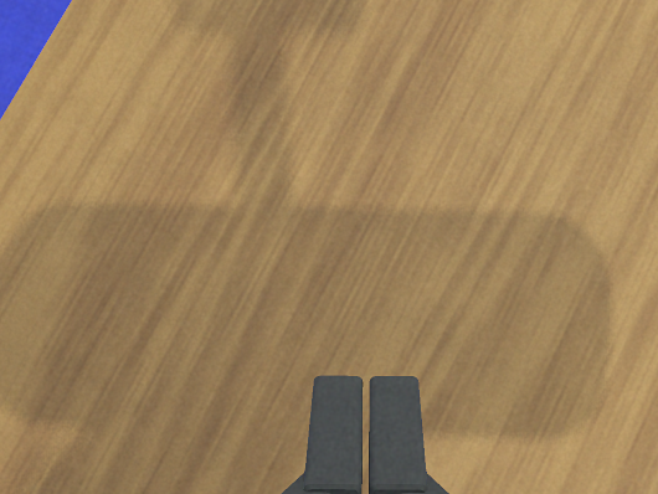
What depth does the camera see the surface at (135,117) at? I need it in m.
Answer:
0.245 m
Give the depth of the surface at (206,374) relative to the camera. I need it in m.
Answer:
0.228 m
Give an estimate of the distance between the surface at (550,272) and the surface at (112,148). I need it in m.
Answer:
0.140 m
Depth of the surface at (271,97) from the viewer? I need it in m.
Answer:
0.242 m
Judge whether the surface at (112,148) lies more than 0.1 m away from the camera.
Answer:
Yes
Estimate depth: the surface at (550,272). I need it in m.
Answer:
0.224 m
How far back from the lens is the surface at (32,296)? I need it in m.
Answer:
0.237 m
